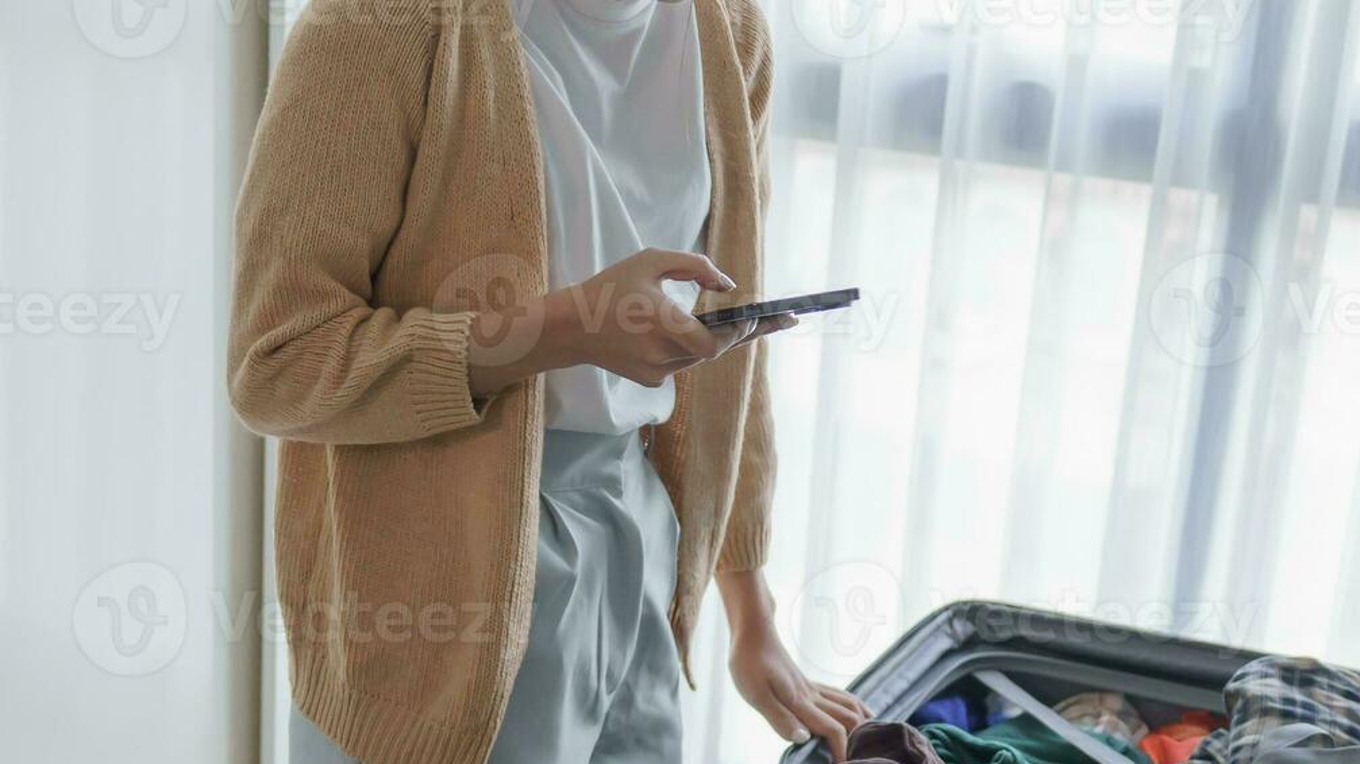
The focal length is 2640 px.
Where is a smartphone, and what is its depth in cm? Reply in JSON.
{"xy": [781, 307], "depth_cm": 167.3}
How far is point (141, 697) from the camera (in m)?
2.489
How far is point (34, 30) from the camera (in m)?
2.203
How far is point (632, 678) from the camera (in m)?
2.028
